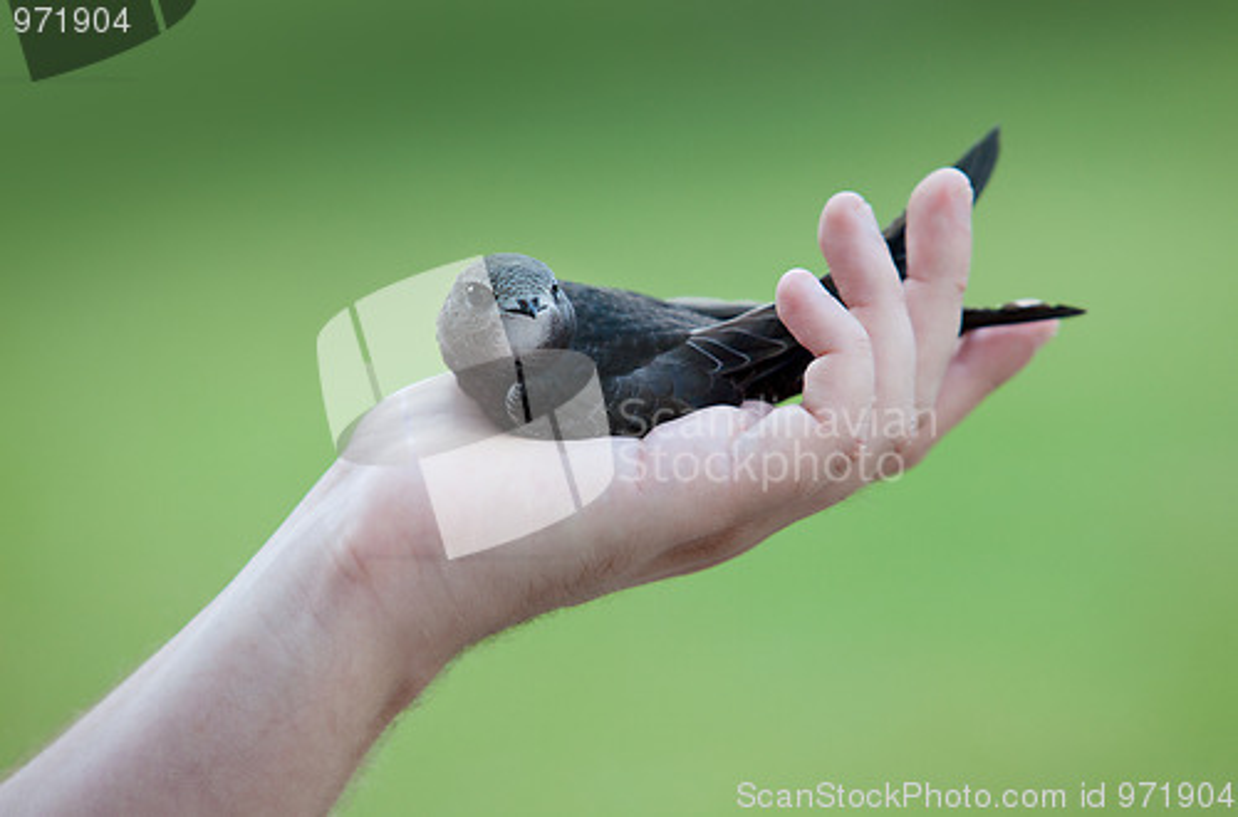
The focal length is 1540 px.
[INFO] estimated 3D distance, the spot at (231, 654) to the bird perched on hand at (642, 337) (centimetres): 13.7
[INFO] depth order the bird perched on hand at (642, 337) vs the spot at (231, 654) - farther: bird perched on hand at (642, 337)
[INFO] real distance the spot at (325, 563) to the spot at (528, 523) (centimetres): 4.6
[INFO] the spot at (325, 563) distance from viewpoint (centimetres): 33.9
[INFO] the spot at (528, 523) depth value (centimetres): 34.7
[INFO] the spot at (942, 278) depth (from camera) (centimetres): 38.4
